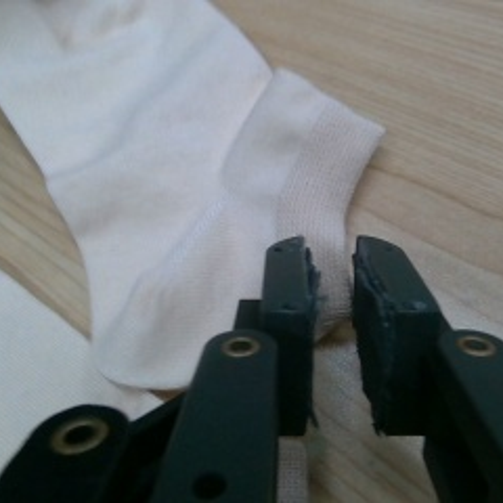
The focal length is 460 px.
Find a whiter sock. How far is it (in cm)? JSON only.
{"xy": [202, 156], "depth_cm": 12.8}
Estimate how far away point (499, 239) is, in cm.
11.8
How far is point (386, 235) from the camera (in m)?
0.123
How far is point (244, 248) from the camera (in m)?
0.103
